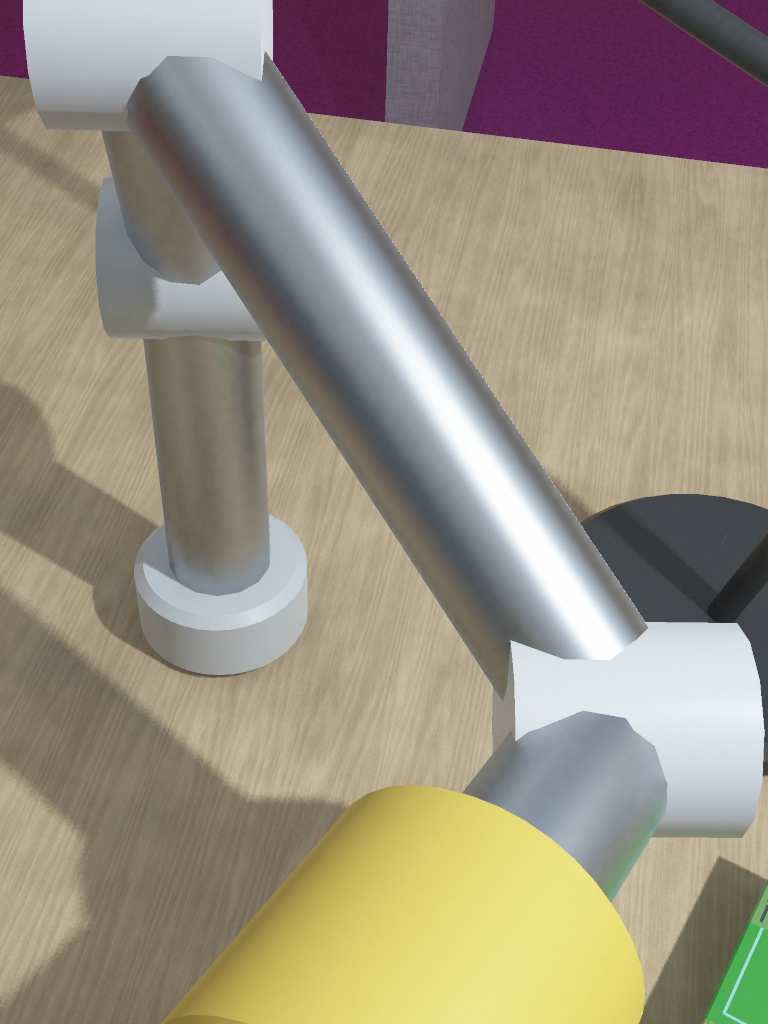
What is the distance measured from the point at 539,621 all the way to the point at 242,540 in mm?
223

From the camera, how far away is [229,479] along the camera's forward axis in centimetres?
50.9

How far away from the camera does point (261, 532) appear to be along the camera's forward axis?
541mm

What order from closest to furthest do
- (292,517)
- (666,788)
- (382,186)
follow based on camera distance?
1. (666,788)
2. (292,517)
3. (382,186)

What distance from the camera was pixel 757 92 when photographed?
271.0cm

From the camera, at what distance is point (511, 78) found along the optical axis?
2.724 meters

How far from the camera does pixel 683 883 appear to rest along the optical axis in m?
0.504

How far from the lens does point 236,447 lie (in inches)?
19.70

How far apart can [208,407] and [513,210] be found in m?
0.386

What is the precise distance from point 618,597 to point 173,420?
20.6 centimetres

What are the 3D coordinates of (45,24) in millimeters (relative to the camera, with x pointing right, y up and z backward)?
(-81, 117, -339)

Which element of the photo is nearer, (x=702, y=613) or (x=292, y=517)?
(x=702, y=613)

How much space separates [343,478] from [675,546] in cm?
15.4

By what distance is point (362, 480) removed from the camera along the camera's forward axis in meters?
0.350

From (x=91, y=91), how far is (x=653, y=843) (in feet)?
1.076

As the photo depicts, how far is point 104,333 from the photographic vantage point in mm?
724

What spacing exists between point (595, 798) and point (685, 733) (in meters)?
0.031

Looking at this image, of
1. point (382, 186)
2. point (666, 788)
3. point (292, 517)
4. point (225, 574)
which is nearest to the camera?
point (666, 788)

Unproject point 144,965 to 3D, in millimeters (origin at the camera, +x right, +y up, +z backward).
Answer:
(-81, -153, -476)

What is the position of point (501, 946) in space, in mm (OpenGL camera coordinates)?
(21, -77, -252)

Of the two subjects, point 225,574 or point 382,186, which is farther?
point 382,186

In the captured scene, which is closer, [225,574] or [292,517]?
[225,574]

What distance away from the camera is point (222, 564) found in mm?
538
